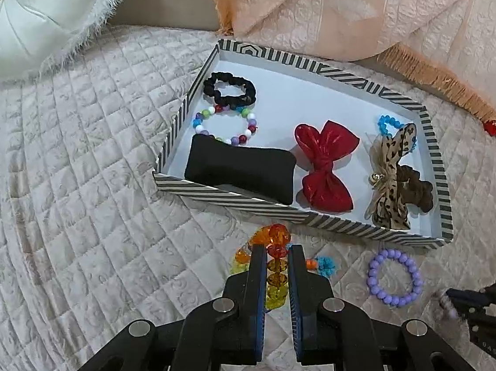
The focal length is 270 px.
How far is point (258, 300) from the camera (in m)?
0.079
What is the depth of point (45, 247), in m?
0.194
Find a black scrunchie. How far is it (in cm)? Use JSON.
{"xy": [245, 99], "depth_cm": 30.8}
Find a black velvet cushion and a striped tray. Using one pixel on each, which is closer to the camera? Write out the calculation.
Black velvet cushion: pixel (260, 170), depth ≈ 25.5 cm
Striped tray: pixel (279, 75), depth ≈ 36.7 cm
Compare the depths: 25.5 < 36.7
Closer to the camera: black velvet cushion
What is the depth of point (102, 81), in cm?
30.4
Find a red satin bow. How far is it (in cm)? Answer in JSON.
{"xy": [326, 192], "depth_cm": 27.8}
